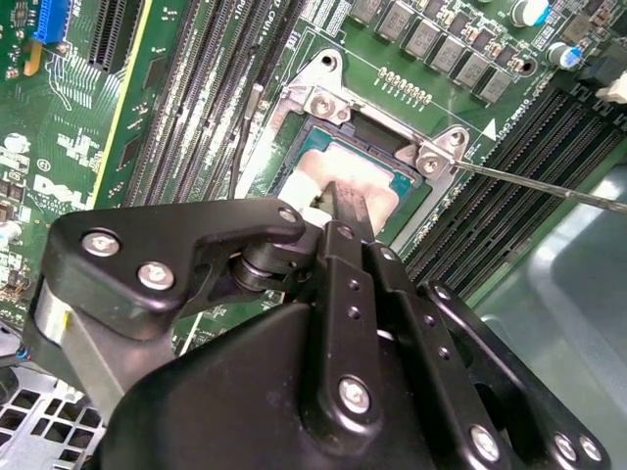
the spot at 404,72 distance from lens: 13.7 cm.
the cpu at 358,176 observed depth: 15.0 cm.
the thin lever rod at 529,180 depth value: 11.3 cm.
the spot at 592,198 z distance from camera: 9.6 cm.
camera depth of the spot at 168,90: 13.6 cm.
